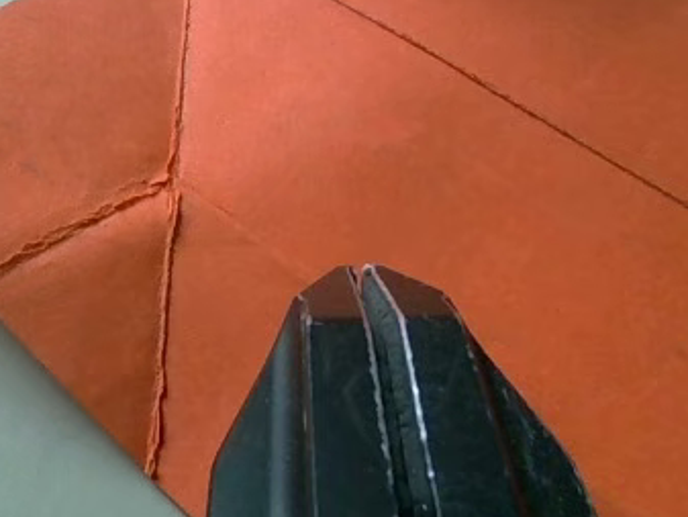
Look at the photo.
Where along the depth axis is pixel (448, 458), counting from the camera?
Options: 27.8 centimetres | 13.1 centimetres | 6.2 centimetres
6.2 centimetres
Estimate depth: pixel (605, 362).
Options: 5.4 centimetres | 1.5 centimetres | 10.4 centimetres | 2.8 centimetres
10.4 centimetres
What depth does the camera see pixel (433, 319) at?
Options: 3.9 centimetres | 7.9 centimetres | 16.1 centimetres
7.9 centimetres
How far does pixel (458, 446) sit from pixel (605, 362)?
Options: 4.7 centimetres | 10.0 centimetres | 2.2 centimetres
4.7 centimetres
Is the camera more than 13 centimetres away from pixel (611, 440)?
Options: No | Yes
No
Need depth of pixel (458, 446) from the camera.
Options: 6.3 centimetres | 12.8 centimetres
6.3 centimetres
